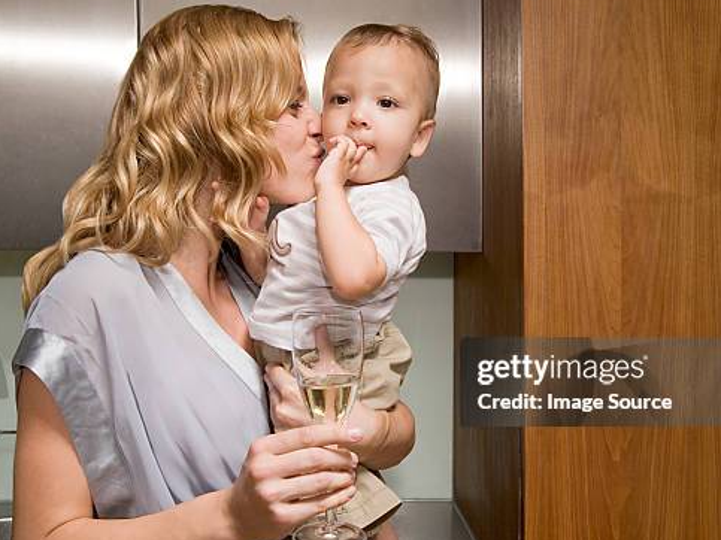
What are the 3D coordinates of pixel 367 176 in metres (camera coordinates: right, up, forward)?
(0.01, 0.14, 1.38)

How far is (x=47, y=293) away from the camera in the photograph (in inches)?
45.3

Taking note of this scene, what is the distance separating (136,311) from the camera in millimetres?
1181

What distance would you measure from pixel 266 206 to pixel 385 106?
0.24 meters

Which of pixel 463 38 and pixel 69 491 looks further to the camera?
pixel 463 38

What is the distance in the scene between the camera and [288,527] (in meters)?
0.95

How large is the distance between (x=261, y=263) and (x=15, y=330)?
4.42 feet

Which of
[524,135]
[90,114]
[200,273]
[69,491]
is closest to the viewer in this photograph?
[69,491]

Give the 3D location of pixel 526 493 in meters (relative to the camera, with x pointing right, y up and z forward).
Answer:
(0.31, -0.42, 1.71)

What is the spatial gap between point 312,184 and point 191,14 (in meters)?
0.29

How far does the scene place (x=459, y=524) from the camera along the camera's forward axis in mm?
2301

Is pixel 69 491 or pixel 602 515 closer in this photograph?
pixel 69 491

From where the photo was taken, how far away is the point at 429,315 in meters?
2.46

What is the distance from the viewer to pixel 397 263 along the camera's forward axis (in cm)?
128

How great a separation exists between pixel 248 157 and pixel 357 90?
0.81ft

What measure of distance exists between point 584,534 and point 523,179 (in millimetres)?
679

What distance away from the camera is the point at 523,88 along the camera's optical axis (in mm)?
1713

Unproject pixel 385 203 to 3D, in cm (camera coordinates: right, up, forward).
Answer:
(4, 10, 134)

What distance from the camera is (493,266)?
2.01 meters

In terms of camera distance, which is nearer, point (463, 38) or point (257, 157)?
point (257, 157)

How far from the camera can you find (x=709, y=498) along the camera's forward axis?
68.5 inches

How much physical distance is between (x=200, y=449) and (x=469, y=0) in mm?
1308

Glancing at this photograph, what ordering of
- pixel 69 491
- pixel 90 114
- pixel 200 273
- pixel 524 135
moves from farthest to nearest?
pixel 90 114 > pixel 524 135 > pixel 200 273 > pixel 69 491
